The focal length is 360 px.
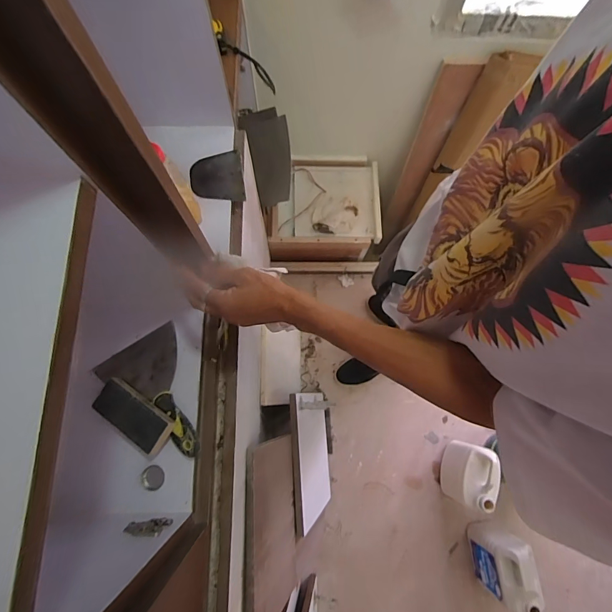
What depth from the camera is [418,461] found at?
1266 millimetres

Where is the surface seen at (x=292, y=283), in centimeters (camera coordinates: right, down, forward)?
(-5.1, -8.7, 137.2)

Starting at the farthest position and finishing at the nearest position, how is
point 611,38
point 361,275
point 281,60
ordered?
point 361,275
point 281,60
point 611,38

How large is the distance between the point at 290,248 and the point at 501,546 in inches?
44.28

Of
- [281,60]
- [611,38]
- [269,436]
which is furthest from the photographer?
[269,436]

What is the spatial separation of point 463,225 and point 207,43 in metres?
0.693

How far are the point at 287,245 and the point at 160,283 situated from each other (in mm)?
731

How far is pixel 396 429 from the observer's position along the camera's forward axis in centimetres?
130.0

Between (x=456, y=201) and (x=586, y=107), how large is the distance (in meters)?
0.166

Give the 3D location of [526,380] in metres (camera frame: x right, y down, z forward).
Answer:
(0.164, 0.055, 0.268)

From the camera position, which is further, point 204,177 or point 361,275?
point 361,275

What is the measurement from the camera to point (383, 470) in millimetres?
1262

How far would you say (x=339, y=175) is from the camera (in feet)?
4.486

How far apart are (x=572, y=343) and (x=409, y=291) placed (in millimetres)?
192

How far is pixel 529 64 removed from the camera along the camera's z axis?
911 millimetres

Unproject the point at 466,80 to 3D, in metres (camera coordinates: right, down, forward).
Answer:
(0.454, -0.635, 1.019)

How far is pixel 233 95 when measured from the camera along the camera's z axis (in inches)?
27.37

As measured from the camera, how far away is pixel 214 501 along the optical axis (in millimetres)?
600

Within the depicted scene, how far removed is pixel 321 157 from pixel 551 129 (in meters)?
1.166

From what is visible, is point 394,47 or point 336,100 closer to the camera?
point 394,47

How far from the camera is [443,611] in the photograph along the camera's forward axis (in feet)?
3.940

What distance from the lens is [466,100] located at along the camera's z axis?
106.8 centimetres

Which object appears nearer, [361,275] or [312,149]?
[312,149]
